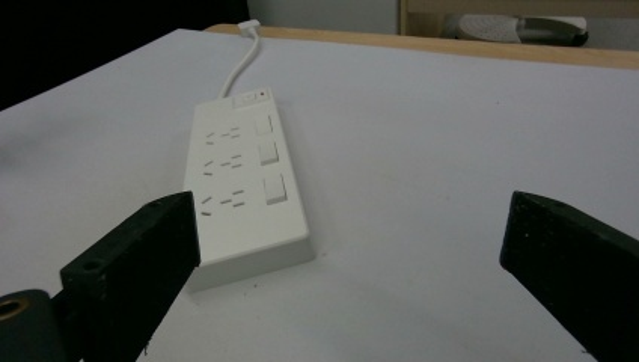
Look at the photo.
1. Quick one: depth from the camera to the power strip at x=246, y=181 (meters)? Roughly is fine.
0.24 m
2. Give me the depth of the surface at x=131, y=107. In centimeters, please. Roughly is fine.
43 cm
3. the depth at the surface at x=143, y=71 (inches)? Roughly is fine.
21 in
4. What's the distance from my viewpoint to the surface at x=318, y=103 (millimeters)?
362 mm
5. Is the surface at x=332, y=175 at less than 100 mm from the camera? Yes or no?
no
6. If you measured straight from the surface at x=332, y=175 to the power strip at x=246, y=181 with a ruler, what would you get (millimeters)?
70 mm
